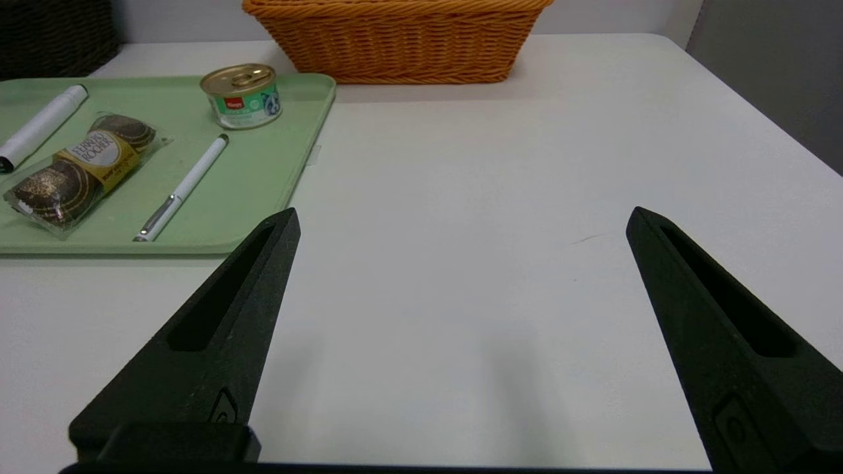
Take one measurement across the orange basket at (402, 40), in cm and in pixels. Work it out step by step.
Real size ≈ 24.0 cm
Edges: (276, 42), (524, 42)
Size in the image = 524 − 276 = 248 px
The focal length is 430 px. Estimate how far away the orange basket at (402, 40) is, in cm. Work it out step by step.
Depth = focal length × real size ÷ size in the image = 430 × 24.0 ÷ 248 = 41.6 cm
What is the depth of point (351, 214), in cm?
28.8
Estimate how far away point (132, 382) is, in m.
0.062
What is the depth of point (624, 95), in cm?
41.3
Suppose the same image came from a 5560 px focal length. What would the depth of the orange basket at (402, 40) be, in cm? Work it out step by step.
Depth = focal length × real size ÷ size in the image = 5560 × 24.0 ÷ 248 = 538.1 cm
